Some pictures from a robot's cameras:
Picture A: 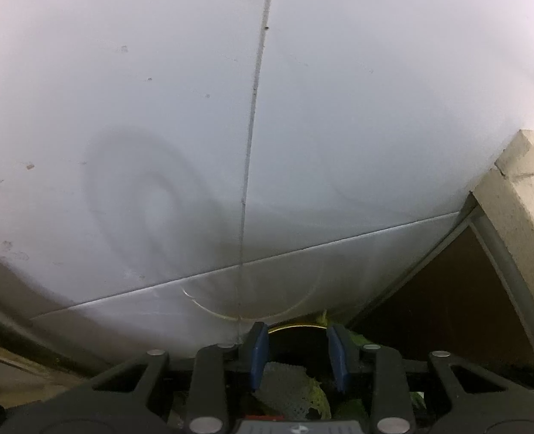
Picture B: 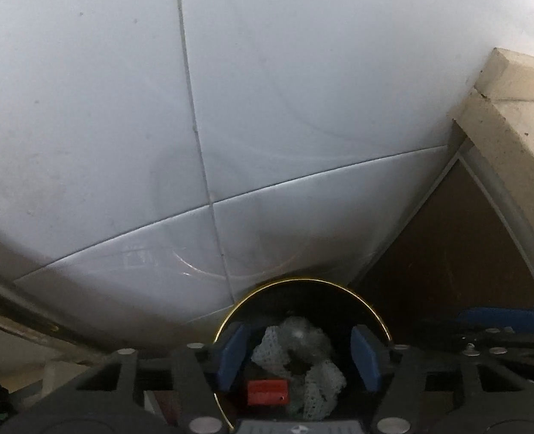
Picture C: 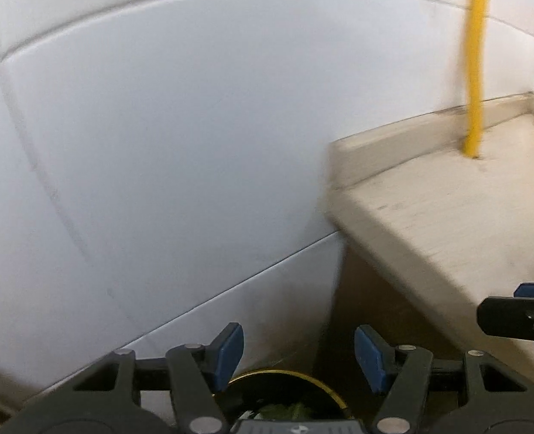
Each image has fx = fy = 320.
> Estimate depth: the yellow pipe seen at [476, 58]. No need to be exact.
26cm
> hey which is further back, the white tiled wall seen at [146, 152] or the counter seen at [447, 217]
the counter
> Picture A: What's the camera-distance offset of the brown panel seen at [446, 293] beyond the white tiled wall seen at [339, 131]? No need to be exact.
18cm
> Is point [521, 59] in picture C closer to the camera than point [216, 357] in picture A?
no
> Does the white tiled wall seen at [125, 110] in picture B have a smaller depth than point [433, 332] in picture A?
yes
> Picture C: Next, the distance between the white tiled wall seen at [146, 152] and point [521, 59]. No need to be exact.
58cm
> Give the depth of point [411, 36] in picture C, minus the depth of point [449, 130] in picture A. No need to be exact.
6cm
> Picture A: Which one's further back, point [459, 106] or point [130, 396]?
point [459, 106]
